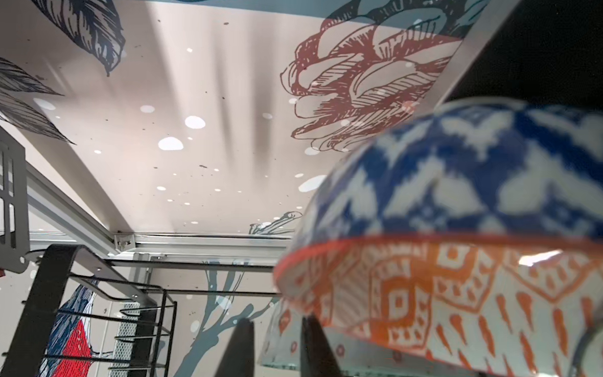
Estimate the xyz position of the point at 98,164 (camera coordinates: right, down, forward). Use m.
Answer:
(-0.277, -0.032, 0.450)

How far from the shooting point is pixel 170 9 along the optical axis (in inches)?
9.32

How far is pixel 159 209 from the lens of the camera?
59.5 cm

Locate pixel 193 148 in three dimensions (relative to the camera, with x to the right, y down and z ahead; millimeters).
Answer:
(-135, -48, 418)

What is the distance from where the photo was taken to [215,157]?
43.9 centimetres

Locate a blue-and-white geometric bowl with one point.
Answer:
(493, 175)

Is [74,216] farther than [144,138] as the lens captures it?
Yes

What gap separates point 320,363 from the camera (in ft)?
0.266

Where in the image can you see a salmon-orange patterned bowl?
[478, 301]

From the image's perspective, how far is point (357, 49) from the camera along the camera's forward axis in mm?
271

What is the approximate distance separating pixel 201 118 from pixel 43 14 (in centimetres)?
16.4

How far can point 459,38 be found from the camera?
0.837 ft

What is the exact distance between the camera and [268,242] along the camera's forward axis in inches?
28.98

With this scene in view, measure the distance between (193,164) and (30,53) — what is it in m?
0.219

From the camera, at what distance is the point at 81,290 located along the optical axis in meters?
0.678

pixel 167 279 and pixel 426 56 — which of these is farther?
pixel 167 279

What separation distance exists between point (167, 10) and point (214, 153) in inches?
8.21

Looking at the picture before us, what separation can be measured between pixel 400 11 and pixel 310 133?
0.564 ft

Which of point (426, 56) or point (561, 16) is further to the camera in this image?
point (426, 56)
